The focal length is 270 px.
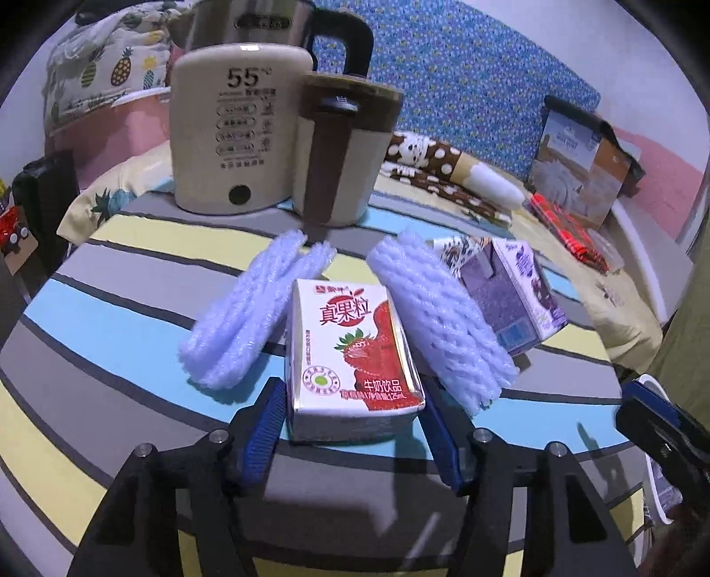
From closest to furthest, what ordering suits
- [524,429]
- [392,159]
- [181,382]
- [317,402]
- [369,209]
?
[317,402]
[181,382]
[524,429]
[369,209]
[392,159]

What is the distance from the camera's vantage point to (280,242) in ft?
0.529

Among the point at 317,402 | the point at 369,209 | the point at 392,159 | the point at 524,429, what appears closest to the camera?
the point at 317,402

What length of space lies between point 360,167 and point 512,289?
0.145 m

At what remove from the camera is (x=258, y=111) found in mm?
165

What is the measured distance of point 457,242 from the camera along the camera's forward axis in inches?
6.72

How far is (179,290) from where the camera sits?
154 millimetres

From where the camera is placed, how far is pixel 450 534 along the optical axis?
92 millimetres

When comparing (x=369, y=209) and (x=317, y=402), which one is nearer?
(x=317, y=402)

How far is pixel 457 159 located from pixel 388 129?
47.3 centimetres

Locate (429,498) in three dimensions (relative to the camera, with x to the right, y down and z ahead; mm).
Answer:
(37, 90, 105)

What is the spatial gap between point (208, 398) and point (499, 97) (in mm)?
1517

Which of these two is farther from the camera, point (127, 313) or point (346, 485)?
point (127, 313)

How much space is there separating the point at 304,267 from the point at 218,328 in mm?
61

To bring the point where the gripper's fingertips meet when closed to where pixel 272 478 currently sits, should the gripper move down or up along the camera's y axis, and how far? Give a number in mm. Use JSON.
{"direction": "down", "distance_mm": 38}

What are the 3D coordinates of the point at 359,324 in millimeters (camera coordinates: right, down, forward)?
(3, 6, 124)

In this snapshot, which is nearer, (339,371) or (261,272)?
(339,371)

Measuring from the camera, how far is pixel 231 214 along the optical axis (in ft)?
0.741

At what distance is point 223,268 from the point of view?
177 mm

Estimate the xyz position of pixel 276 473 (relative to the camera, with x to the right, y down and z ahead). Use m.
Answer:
(-0.033, 0.071, 0.101)

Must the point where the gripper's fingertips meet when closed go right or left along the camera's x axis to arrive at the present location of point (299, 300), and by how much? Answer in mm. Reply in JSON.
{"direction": "left", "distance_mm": 24}

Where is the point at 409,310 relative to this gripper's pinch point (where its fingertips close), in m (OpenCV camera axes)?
(0.030, -0.035, 0.008)

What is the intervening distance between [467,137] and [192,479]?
1472mm

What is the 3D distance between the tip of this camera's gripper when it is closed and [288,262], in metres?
0.073

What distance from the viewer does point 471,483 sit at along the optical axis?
6.1 centimetres

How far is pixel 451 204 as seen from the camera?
574mm
